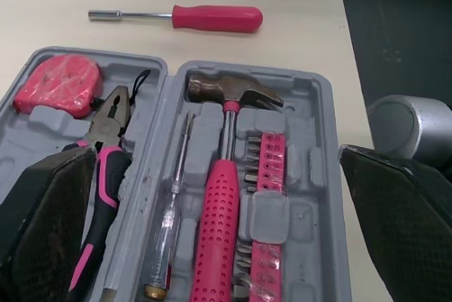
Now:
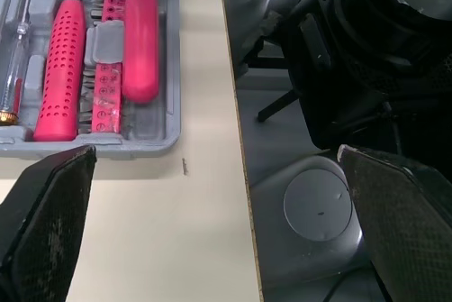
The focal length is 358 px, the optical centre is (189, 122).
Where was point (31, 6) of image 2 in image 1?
[187, 164]
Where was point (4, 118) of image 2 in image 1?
[155, 294]
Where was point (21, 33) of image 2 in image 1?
[175, 192]
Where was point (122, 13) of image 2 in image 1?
[279, 183]
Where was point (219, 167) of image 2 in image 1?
out of view
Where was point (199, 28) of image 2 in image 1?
hidden
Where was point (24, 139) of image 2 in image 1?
out of view
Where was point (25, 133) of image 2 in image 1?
out of view
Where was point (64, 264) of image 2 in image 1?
on the gripper
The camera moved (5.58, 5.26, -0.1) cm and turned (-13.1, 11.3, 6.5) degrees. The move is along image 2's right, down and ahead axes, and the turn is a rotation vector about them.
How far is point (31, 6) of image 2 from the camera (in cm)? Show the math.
Match in image 1: (187, 164)
Lens distortion: small
Without the rotation = (187, 164) rotated by (13.1, -11.3, -6.5) degrees = (115, 86)
Disparity in x = 115 - 31 = 84 px
Pixels from centre = 115 - 189 = -74 px
Depth = (focal length * move right - pixels from centre * move ahead) / disparity = (358 * 5.58 - (-74) * (-0.1)) / 84 = (1997.64 - 7.4) / 84 = 1990.24 / 84 = 23.7 cm
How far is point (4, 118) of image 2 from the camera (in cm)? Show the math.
Match in image 1: (155, 294)
Lens distortion: small
Without the rotation = (155, 294) rotated by (13.1, -11.3, -6.5) degrees = (102, 212)
Disparity in x = 102 - 4 = 98 px
Pixels from centre = 102 - 189 = -87 px
Depth = (focal length * move right - pixels from centre * move ahead) / disparity = (358 * 5.58 - (-87) * (-0.1)) / 98 = (1997.64 - 8.7) / 98 = 1988.94 / 98 = 20.3 cm
